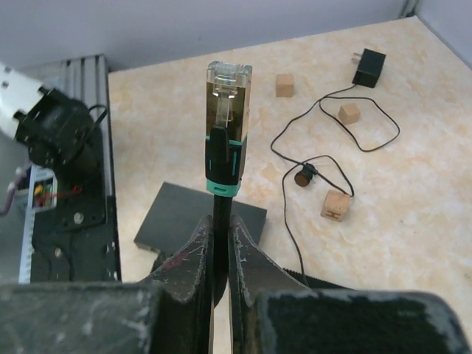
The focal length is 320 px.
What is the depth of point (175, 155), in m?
0.532
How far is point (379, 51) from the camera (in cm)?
66.5
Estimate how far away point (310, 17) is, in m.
0.733
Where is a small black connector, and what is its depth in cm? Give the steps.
Location: (372, 58)
Edge pixels: (358, 65), (380, 73)
Size in pixels = sqrt((380 - 358)**2 + (73 - 65)**2) = 23 px
Real size ~ 4.3 cm
Depth = focal length * real size / size in pixels = 320 * 4.3 / 23 = 59.8 cm
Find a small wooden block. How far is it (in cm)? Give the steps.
Location: (337, 199)
Edge pixels: (331, 218), (340, 192)
Size in pixels = sqrt((340 - 331)**2 + (218 - 192)**2) = 28 px
Real size ~ 3.9 cm
Depth = focal length * real size / size in pixels = 320 * 3.9 / 28 = 44.6 cm
